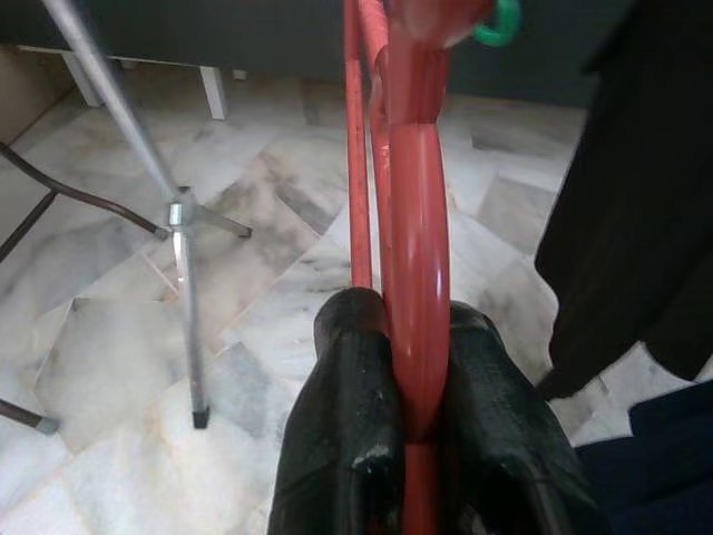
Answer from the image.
The depth gap between the spot at (181, 350) and the farther spot at (514, 226) is 23.9 cm.
In this photo, of the spot at (490, 260) and the spot at (243, 342), the one closer to the camera is the spot at (243, 342).
In the real scene, the spot at (181, 350) and the spot at (284, 236) are separated by 33.9 cm, point to point.
The spot at (514, 226) lies at a distance from the spot at (323, 288) of about 49.5 cm.
